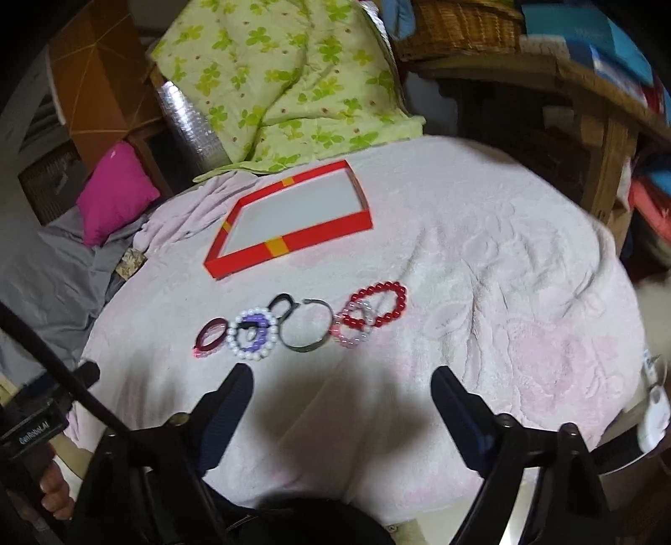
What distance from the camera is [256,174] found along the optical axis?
742 mm

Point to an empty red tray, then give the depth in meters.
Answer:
(289, 218), 0.436 meters

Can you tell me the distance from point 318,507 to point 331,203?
43.3 centimetres

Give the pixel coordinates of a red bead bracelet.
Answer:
(378, 304)

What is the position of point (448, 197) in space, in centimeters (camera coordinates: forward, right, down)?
(36.7, 17.5, -15.8)

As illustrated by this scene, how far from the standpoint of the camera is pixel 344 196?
43.5 centimetres

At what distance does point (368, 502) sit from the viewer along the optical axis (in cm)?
16.3

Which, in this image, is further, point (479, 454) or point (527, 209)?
point (527, 209)

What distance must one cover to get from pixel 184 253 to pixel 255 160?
0.559 m

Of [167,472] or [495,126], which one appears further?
[495,126]

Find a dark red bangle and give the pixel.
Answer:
[213, 333]

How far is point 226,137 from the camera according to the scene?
81.9cm

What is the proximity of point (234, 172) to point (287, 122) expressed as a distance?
0.970ft

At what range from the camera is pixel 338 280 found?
302 millimetres

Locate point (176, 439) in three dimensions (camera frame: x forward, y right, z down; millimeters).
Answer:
(54, -47, 41)

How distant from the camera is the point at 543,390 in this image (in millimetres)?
162

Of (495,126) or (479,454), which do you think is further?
(495,126)

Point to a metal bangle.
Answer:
(306,331)

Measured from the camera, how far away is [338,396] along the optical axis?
211 mm

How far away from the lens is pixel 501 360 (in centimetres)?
18.9

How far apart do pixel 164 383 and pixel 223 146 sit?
0.952 m
